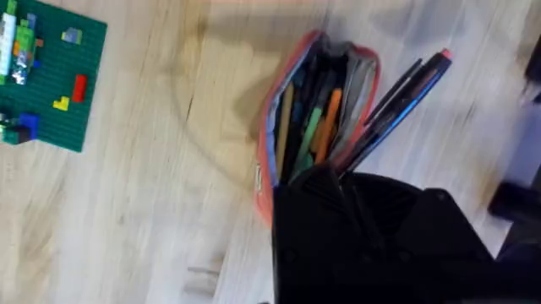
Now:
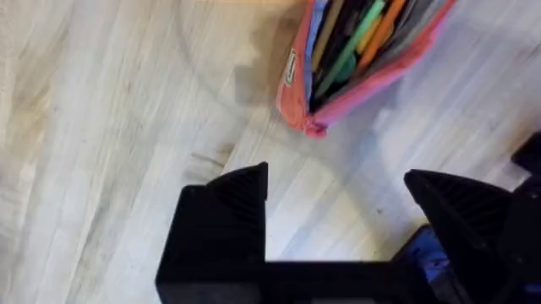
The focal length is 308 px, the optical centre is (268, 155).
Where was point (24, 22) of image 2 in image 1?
[27, 183]
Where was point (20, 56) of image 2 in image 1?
[25, 212]
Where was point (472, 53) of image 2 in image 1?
[415, 128]
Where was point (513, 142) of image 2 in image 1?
[483, 196]
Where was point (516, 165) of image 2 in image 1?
[495, 215]
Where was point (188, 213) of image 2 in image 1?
on the gripper
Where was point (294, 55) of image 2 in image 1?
[259, 166]
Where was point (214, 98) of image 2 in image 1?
[198, 212]
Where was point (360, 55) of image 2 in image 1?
[315, 152]
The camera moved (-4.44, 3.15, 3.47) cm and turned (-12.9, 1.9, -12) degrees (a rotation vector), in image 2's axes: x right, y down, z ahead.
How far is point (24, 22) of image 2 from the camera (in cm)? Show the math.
Match in image 1: (27, 183)
Lens distortion: small
Corrected for the turn = (27, 183) rotated by (12.9, -1.9, 12) degrees = (11, 59)
Parallax in y = 59 - 22 = 37 px
Pixels from centre = 59 - 155 = -96 px
Depth = (focal length * move down - pixels from centre * move ahead) / parallax = (308 * 3.15 - (-96) * 3.47) / 37 = (970.2 - (-333.12)) / 37 = 1303.32 / 37 = 35.2 cm
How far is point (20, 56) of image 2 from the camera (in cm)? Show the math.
Match in image 1: (25, 212)
Lens distortion: small
Corrected for the turn = (25, 212) rotated by (12.9, -1.9, 12) degrees = (8, 89)
Parallax in y = 89 - 56 = 33 px
Pixels from centre = 89 - 155 = -66 px
Depth = (focal length * move down - pixels from centre * move ahead) / parallax = (308 * 3.15 - (-66) * 3.47) / 33 = (970.2 - (-229.02)) / 33 = 1199.22 / 33 = 36.3 cm
